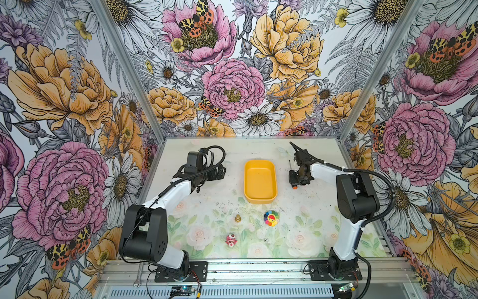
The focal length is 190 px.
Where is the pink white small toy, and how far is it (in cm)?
(230, 240), 78.8 cm
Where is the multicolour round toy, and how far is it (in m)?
(271, 218), 0.885 m
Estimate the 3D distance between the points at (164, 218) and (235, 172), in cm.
62.3
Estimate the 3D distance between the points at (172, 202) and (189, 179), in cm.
11.2
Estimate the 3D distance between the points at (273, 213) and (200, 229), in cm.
34.8
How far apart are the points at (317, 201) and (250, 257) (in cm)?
43.5
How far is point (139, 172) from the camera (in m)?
1.015
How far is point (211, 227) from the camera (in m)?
0.871
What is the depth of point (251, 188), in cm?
99.8
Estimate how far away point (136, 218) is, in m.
0.452
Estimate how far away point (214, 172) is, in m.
0.814
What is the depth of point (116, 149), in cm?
84.0
